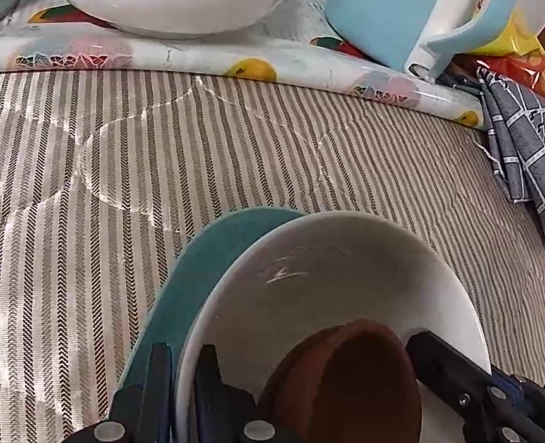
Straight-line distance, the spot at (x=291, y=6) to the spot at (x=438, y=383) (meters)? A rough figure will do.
0.39
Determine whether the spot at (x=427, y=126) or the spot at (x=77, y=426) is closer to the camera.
spot at (x=77, y=426)
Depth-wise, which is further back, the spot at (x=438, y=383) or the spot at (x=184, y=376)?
spot at (x=438, y=383)
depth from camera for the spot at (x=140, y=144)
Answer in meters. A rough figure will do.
0.21
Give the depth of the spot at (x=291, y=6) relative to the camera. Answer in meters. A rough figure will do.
0.38
